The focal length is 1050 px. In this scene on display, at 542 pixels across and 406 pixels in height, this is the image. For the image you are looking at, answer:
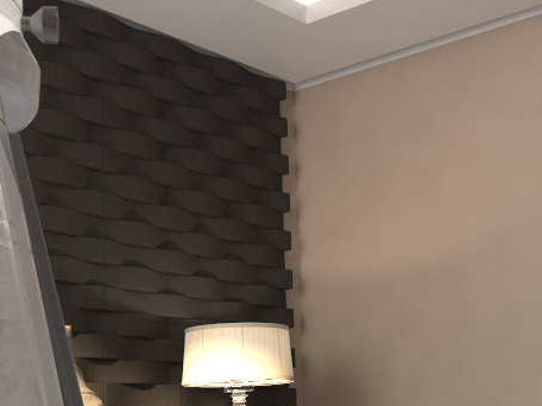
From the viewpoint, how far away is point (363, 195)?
207 inches

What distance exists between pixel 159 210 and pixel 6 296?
4.40 metres

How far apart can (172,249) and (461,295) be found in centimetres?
134

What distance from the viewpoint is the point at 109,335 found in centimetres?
436

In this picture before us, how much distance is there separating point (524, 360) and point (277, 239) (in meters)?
1.43

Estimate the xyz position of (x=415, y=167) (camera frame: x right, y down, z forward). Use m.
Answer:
(0.70, -0.17, 5.07)

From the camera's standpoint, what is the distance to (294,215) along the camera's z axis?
18.2 ft

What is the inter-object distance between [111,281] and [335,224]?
1.37 m

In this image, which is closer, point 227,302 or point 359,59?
point 227,302

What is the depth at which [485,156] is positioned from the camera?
4.81 m

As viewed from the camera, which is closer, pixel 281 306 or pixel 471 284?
pixel 471 284

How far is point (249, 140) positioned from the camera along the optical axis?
5.25 meters

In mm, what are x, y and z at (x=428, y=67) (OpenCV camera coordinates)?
(772, -663, 5111)

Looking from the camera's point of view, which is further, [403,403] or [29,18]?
[403,403]

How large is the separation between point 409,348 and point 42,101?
6.56ft

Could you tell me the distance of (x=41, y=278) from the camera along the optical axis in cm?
45

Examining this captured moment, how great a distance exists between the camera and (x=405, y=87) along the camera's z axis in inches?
204

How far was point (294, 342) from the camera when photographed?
211 inches

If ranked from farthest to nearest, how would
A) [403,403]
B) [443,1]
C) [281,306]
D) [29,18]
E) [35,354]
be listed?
[281,306]
[403,403]
[443,1]
[29,18]
[35,354]

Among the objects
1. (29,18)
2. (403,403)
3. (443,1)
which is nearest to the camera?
(29,18)

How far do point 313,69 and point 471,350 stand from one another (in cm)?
167

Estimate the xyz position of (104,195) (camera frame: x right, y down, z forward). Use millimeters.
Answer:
(-690, -28, 4470)

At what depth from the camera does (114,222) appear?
4.52 metres
